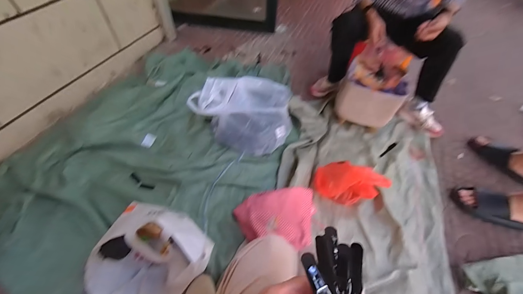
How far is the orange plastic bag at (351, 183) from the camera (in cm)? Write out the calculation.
Opposite edges: (318, 167), (390, 186)
Actual size ≈ 27.9 cm
Apparent size = √((390 − 318)² + (186 − 167)²) = 74 px
Focal length ≈ 230 px
Depth = focal length × actual size ÷ apparent size = 230 × 27.9 ÷ 74 = 86.7 cm
